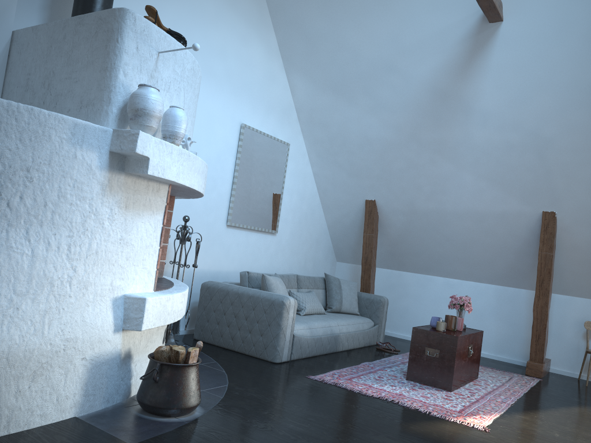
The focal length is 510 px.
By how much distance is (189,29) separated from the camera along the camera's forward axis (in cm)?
515

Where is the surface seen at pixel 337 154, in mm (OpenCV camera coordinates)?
(568, -892, 6849)

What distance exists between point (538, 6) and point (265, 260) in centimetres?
404

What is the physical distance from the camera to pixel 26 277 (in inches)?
100

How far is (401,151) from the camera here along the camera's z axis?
20.7ft

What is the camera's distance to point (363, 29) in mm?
5671

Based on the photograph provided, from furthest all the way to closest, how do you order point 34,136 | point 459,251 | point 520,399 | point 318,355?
point 459,251
point 318,355
point 520,399
point 34,136

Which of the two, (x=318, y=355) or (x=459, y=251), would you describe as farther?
(x=459, y=251)

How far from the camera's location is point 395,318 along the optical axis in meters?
7.42

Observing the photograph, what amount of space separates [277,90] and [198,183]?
126 inches

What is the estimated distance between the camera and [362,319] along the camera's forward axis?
6259 millimetres

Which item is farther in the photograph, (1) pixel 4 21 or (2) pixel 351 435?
(1) pixel 4 21

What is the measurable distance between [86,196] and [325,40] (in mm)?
4036

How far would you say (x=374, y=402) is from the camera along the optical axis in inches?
151

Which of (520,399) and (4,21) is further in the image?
(520,399)

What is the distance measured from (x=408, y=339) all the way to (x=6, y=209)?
5.89m

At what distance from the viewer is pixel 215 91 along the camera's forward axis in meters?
5.53

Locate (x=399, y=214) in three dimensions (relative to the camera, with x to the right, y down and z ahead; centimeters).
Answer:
(139, -10, 688)

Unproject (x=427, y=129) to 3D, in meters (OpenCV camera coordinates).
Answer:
(1.54, -1.07, 5.96)

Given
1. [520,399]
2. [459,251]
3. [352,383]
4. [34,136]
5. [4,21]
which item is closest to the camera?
[34,136]

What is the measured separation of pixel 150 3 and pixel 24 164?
2.77 m

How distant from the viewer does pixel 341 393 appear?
157 inches

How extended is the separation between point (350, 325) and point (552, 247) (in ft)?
8.00
